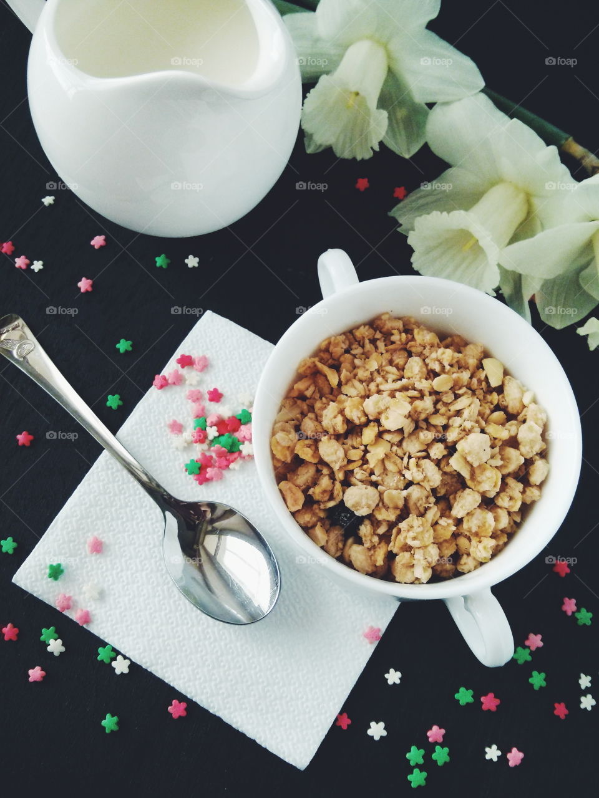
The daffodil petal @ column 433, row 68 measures 2.3 centimetres across.
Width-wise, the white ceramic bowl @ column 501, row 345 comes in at 10.4 centimetres.
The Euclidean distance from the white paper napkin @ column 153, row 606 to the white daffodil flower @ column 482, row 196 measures 19.2 centimetres.
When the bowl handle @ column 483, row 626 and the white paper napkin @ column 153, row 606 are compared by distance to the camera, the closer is the bowl handle.
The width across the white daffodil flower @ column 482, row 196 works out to 6.2 centimetres.
